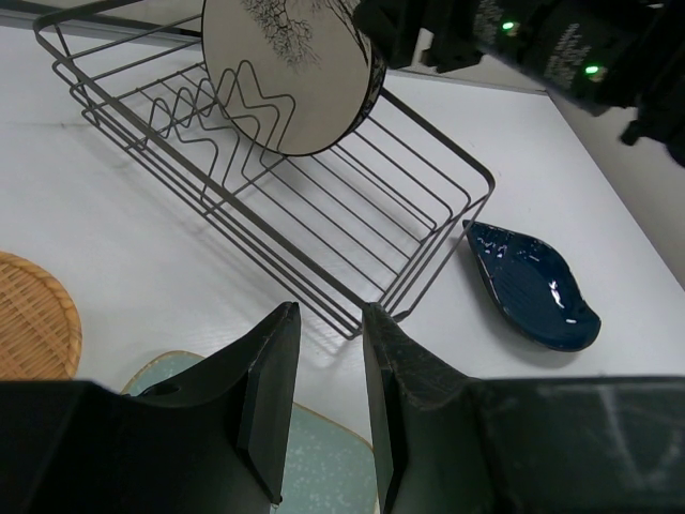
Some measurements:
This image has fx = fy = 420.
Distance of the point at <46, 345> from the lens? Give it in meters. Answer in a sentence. The camera is 0.310 metres from the point at <46, 345>.
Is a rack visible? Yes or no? Yes
